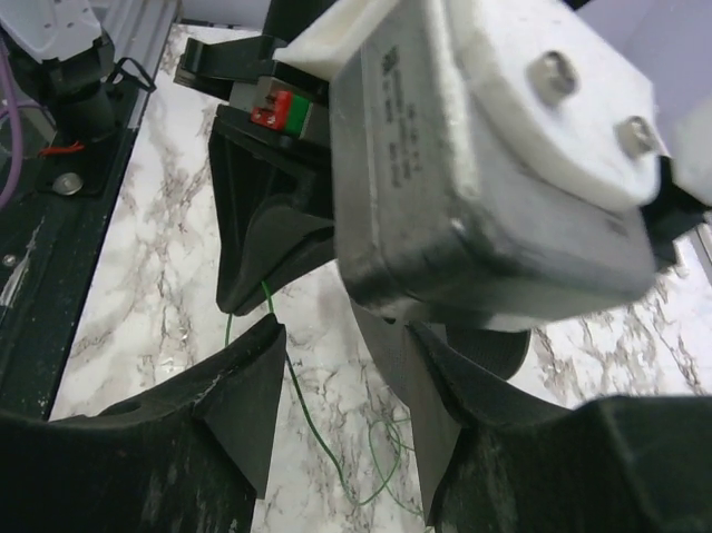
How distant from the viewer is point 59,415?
1.220 feet

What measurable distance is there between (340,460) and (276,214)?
31.7 cm

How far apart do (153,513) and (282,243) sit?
9.4 cm

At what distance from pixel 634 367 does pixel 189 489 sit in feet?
1.678

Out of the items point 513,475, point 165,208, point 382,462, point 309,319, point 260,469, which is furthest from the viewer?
point 165,208

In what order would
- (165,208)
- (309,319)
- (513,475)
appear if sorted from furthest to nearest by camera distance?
(165,208), (309,319), (513,475)

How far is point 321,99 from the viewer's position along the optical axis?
95 mm

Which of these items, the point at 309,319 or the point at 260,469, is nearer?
the point at 260,469

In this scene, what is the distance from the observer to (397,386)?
382mm

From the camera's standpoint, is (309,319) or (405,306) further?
(309,319)

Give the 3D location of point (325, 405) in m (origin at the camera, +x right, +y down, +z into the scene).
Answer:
(-0.028, 0.128, 0.402)

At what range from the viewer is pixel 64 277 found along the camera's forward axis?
43.4 centimetres

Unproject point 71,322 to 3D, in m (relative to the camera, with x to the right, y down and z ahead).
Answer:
(-0.271, 0.053, 0.413)

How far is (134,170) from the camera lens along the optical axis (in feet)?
1.674

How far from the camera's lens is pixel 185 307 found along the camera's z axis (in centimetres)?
43.4

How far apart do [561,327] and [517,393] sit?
0.437 m

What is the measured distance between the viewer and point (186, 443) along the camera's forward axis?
6.7 cm

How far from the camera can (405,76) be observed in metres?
0.065

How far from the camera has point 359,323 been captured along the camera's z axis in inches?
17.34

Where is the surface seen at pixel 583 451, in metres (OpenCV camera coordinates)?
(0.019, 0.015, 0.035)

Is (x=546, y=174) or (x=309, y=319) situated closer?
(x=546, y=174)

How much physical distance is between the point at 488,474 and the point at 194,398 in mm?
54

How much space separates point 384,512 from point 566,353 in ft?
0.812
